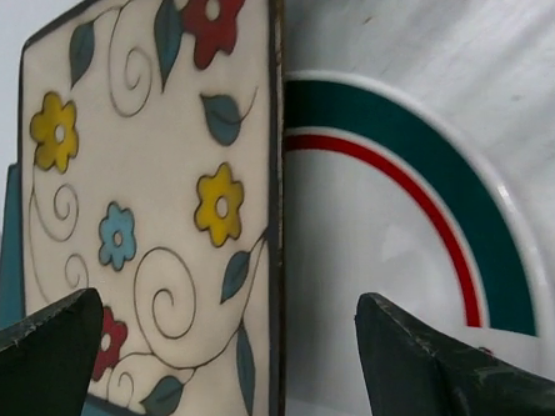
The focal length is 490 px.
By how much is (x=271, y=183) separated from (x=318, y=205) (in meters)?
0.035

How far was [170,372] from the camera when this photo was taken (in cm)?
21.9

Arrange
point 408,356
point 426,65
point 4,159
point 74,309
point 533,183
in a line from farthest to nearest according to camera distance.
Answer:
point 4,159 → point 426,65 → point 533,183 → point 74,309 → point 408,356

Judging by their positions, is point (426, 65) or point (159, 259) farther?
point (159, 259)

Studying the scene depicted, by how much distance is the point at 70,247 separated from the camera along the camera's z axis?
0.920ft

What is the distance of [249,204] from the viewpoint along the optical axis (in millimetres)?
190

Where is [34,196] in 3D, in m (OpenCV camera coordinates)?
(-0.153, -0.007, 0.300)

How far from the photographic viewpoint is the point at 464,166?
0.161m

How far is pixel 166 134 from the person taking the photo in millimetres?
229

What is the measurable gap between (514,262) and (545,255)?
19 millimetres

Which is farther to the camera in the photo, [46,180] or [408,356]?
[46,180]

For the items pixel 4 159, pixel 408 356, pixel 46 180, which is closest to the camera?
pixel 408 356

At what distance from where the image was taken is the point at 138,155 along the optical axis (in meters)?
0.242

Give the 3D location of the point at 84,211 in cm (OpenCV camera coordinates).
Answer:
(-11.0, 0.2, 27.3)

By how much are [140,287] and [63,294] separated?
0.076 m

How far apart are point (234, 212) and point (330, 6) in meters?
0.097

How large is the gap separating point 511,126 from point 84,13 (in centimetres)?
21.7

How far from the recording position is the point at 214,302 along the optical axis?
0.676 feet

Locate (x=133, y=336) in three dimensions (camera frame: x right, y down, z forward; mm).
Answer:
(-73, 65, 241)

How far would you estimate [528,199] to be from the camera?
6.55 inches

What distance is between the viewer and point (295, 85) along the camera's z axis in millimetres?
199

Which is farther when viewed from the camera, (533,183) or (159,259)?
(159,259)

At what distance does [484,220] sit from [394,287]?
44 mm
